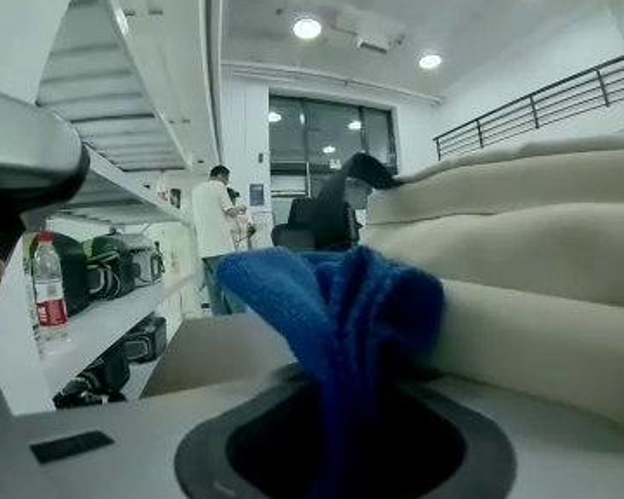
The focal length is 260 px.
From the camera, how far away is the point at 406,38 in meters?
4.750

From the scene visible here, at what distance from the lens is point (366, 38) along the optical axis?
409.9 centimetres

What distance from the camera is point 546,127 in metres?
3.556

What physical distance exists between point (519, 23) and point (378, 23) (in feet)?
10.489

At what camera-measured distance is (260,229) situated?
5287 mm

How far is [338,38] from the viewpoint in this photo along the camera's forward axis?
4.651 meters

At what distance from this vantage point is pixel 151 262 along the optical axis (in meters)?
1.336

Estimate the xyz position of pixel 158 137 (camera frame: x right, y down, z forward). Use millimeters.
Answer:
(-910, -630, 1369)

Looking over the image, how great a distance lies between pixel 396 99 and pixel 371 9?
8.315 ft

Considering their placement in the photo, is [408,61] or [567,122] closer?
[567,122]

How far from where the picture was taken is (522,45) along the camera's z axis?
3639mm

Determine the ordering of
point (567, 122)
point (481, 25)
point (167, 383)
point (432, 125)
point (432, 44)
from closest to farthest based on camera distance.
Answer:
point (167, 383), point (567, 122), point (481, 25), point (432, 44), point (432, 125)

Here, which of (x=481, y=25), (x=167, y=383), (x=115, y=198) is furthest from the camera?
(x=481, y=25)

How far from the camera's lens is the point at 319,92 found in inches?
219.47

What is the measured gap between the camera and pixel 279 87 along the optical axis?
5333mm

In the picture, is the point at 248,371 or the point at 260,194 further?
the point at 260,194

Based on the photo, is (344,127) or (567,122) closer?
(567,122)

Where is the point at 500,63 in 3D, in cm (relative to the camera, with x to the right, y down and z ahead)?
(427.5, -437.3, 426.0)

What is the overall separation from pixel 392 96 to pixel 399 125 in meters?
0.869

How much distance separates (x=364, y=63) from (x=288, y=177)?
3477mm

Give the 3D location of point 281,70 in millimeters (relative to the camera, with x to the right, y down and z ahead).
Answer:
(-761, -3859, 4978)

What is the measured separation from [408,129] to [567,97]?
155.15 inches

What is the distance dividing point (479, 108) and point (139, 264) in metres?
7.115
